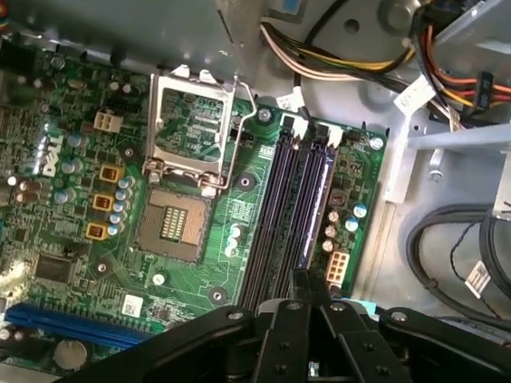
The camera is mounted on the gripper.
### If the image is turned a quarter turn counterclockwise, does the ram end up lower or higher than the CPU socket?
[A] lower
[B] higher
B

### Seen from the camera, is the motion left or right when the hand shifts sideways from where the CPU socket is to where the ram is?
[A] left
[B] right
B

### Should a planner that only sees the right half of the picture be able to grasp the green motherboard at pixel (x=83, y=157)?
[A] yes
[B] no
B

